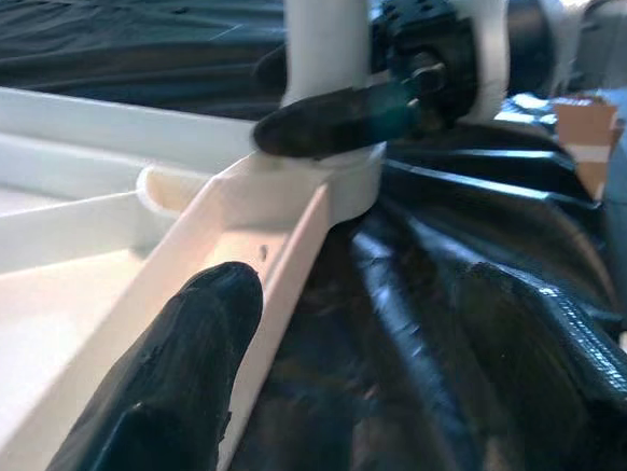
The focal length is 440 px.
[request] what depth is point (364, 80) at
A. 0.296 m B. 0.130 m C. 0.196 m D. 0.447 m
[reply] C
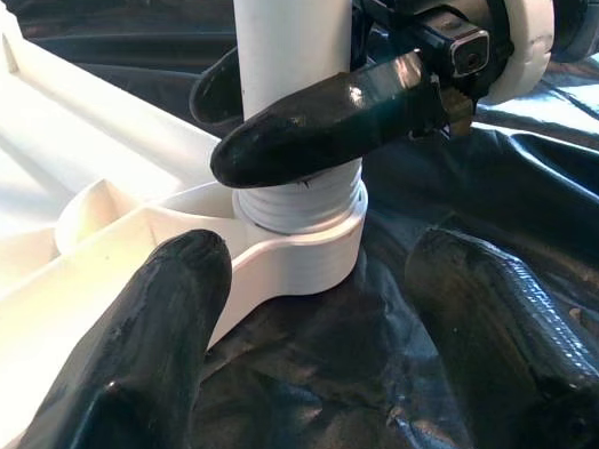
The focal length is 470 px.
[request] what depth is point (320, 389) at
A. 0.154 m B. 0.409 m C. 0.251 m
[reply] A
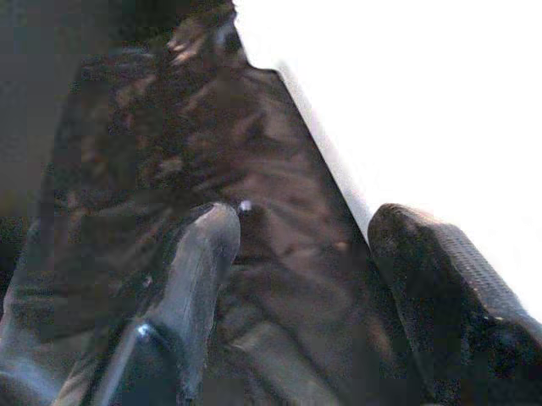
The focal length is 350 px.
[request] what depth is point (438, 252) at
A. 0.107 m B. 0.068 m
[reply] B
